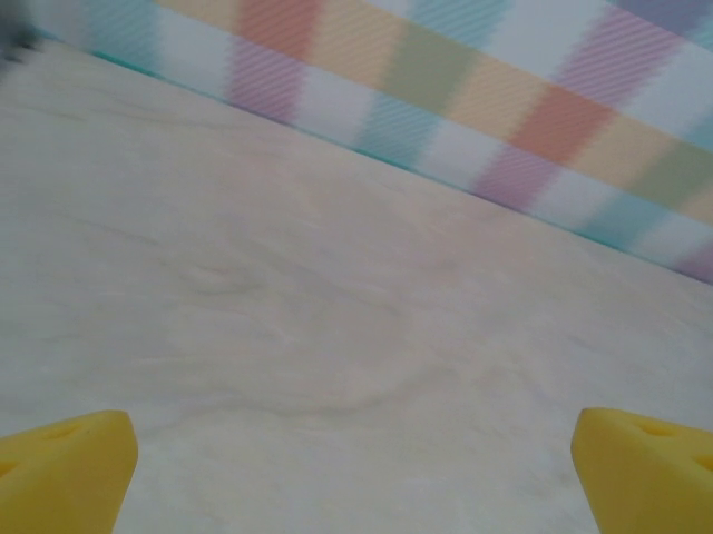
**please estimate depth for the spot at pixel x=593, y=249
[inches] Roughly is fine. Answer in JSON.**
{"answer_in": 24}

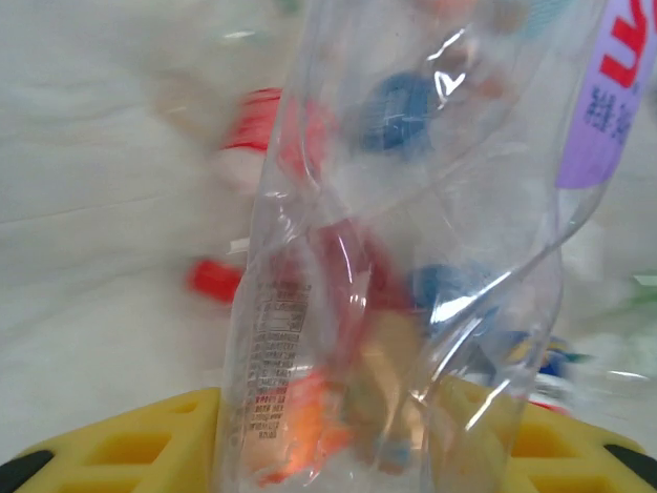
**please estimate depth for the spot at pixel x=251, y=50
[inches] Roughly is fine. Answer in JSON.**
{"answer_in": 13}

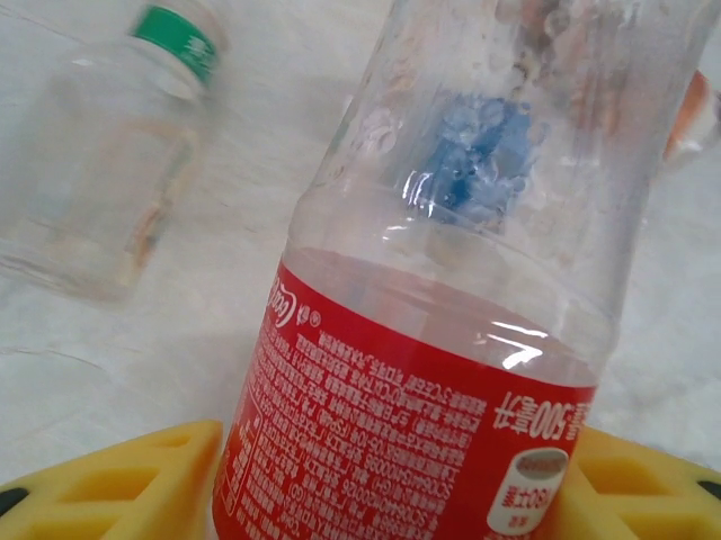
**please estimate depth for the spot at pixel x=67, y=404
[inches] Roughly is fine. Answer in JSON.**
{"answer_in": 8}

